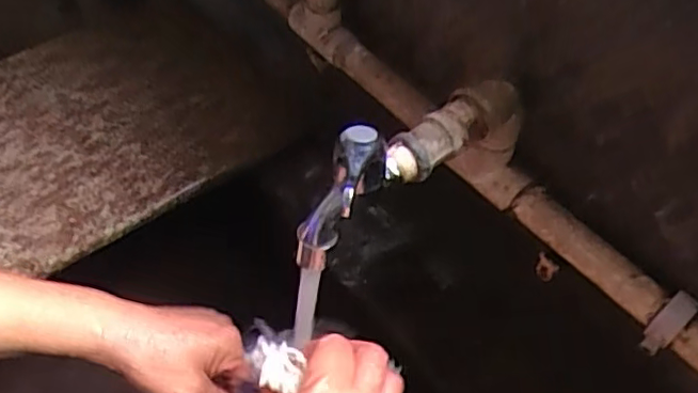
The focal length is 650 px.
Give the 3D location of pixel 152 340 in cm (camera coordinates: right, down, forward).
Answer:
(-13.2, 9.6, 43.3)

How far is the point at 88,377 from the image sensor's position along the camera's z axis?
784mm

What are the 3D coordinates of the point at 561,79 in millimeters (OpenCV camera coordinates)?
(130, -71, 394)

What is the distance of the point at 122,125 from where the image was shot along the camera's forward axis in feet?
2.380

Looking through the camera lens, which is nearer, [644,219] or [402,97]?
[644,219]

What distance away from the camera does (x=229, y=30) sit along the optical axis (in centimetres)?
80.4

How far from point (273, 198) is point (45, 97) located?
30.2cm

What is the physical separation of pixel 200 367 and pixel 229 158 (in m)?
0.293

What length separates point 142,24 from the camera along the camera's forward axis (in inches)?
36.41

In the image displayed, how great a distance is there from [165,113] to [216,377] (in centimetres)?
37.3

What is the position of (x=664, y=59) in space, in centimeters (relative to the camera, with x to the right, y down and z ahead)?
(16.2, -7.0, 33.1)

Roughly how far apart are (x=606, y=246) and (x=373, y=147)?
185 mm

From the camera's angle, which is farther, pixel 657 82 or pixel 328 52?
pixel 328 52

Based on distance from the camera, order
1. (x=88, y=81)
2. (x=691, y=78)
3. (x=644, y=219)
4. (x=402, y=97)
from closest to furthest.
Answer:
(x=691, y=78), (x=644, y=219), (x=402, y=97), (x=88, y=81)

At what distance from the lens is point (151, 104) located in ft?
2.441

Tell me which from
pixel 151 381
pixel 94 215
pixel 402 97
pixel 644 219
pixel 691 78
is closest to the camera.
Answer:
pixel 691 78

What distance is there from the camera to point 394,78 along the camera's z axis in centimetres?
52.1

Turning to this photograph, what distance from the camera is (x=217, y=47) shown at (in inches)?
32.82

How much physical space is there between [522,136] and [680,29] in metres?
0.133

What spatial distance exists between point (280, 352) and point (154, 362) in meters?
0.097

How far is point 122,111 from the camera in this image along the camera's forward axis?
28.98 inches

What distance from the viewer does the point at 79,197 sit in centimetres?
65.8

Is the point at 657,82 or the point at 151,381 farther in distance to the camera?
the point at 151,381
